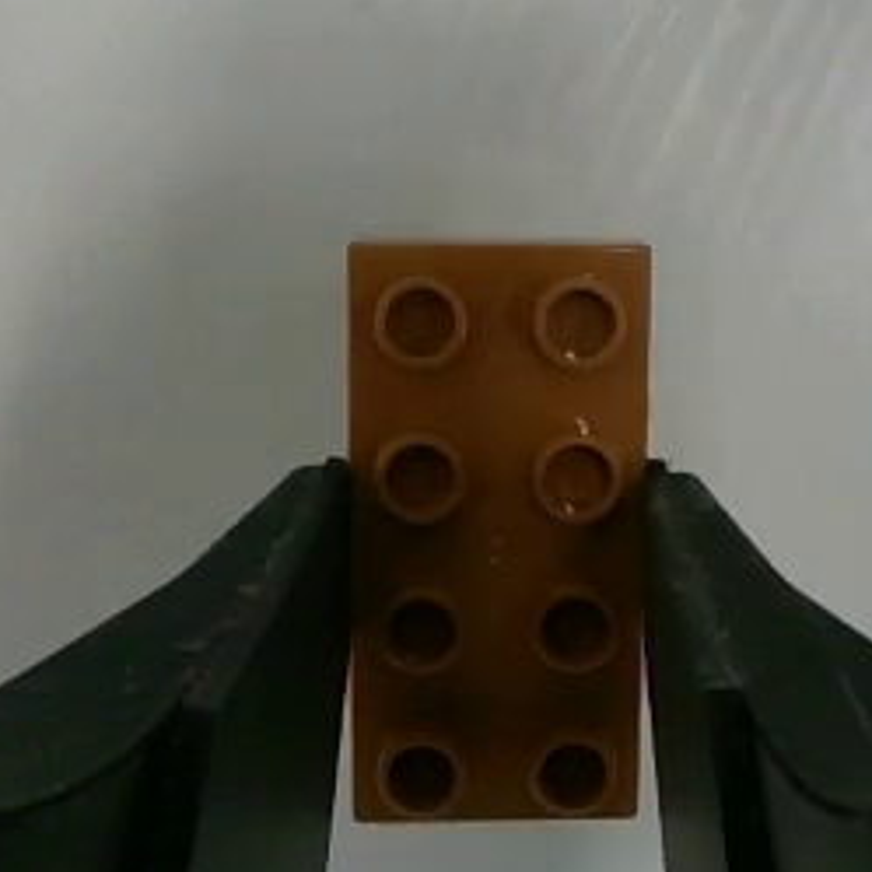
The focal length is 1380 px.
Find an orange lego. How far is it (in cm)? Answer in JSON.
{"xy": [495, 348], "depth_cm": 13.5}
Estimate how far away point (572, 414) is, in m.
0.136
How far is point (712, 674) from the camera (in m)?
0.091
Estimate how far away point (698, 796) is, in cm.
9.6
